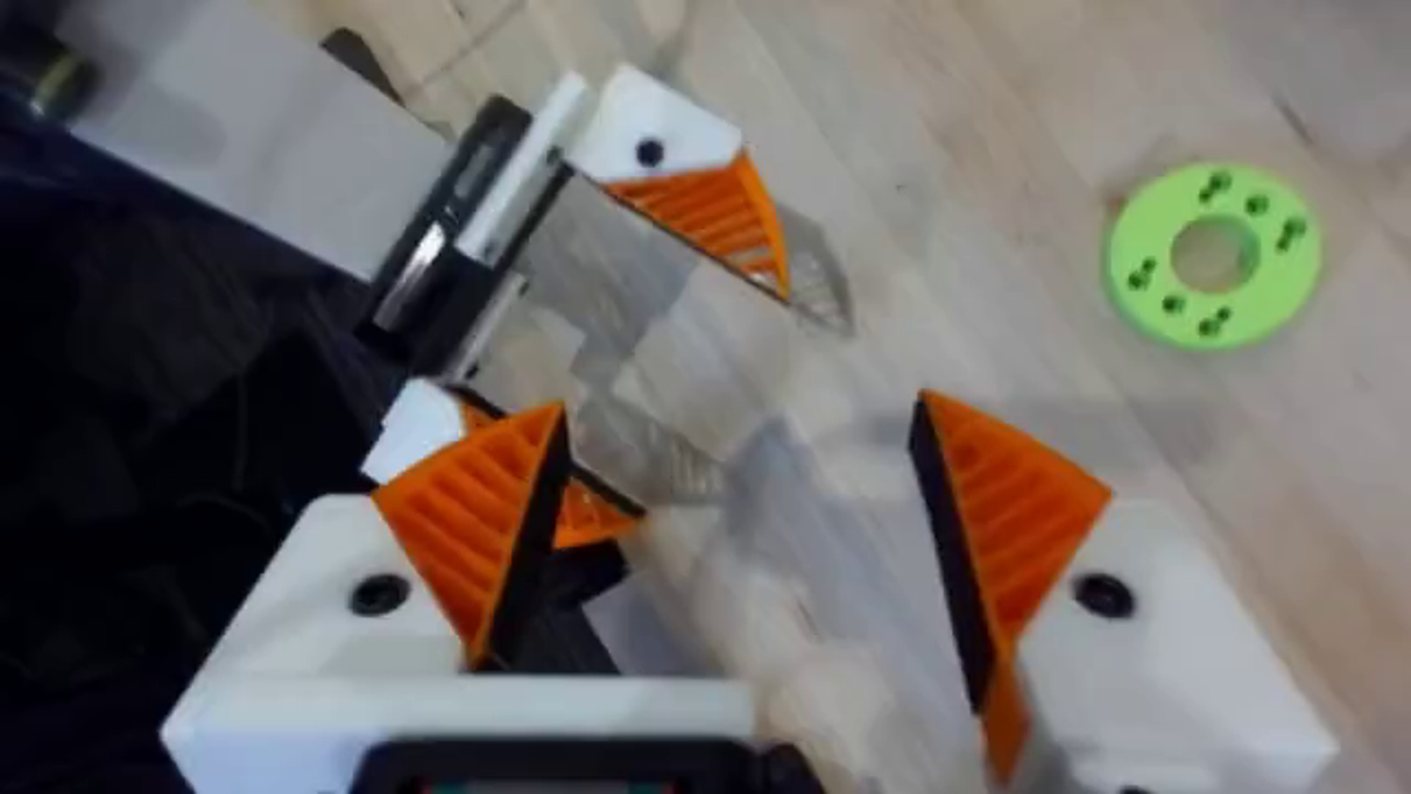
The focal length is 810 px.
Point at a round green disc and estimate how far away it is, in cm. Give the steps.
Pixel: (1213, 252)
Edge pixels: (1212, 164), (1212, 347)
Apparent span = 347 - 164 = 183 px
Real span: about 8.5 cm
Depth = focal length * real span / apparent span = 810 * 8.5 / 183 = 37.6 cm
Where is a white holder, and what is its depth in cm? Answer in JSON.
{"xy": [636, 135], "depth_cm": 27.8}
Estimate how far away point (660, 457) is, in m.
0.461
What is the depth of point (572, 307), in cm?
47.2
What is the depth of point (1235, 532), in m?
0.392
